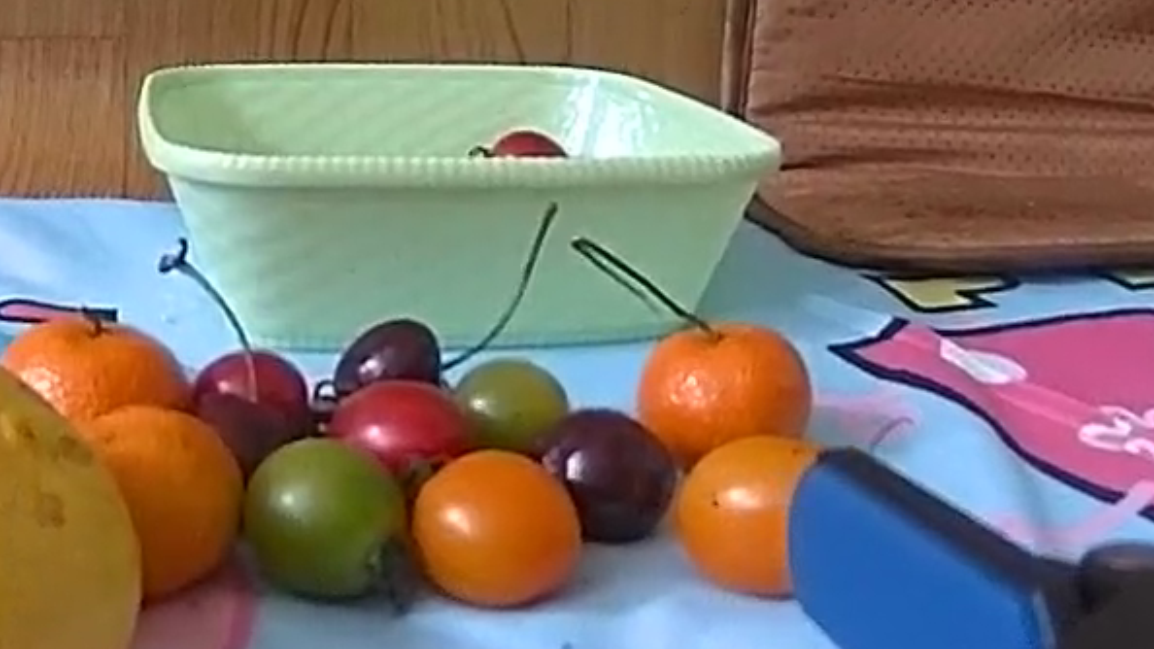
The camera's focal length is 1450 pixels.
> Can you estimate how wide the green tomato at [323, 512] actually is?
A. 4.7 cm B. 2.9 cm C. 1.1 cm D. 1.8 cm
B
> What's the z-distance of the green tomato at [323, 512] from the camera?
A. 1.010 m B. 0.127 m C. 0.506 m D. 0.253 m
D
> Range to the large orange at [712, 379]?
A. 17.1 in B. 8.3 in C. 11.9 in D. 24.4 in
C
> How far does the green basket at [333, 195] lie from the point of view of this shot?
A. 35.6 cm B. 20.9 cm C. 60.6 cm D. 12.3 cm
A
